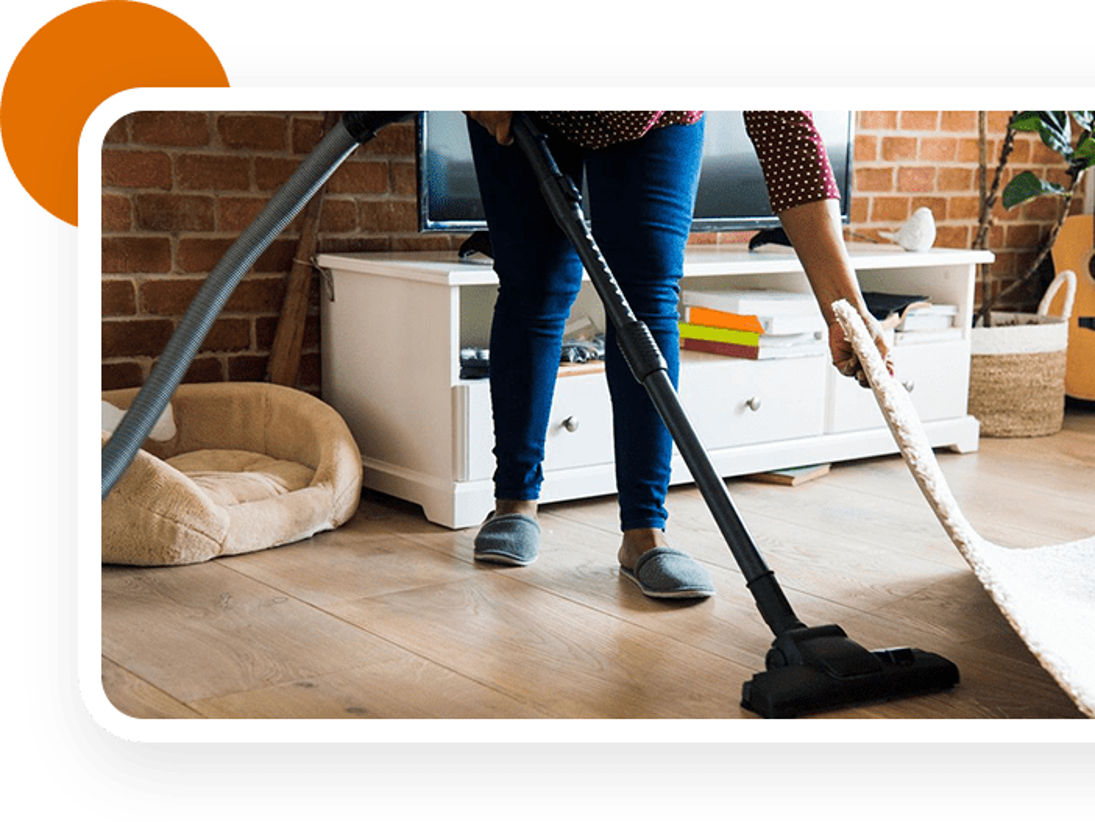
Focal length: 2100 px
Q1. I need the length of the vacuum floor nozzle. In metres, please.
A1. The actual length of the vacuum floor nozzle is close to 0.31 m.

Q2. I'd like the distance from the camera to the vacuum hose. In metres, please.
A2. From where the picture was taken, the vacuum hose is about 2.98 m away.

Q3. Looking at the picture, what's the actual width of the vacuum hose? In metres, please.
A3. The true width of the vacuum hose is 0.04 m.

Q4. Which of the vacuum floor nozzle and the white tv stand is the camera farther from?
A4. Between the vacuum floor nozzle and the white tv stand, the object deeper in the scene is the white tv stand.

